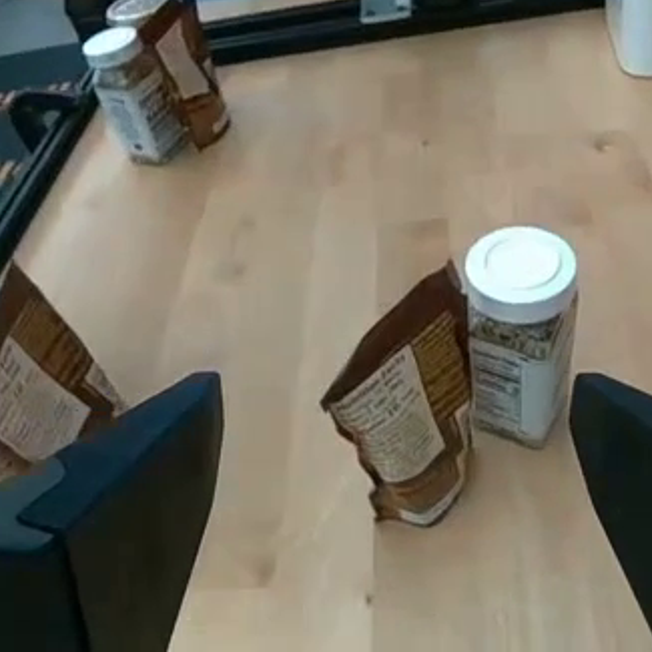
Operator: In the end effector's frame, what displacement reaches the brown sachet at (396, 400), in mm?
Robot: Right: 11 millimetres, down: 68 millimetres and forward: 128 millimetres.
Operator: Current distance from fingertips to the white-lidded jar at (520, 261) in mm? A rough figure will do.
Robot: 170 millimetres.
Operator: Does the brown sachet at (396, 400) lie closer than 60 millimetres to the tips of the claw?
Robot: No.
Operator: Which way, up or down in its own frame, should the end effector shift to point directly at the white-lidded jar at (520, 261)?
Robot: Down.
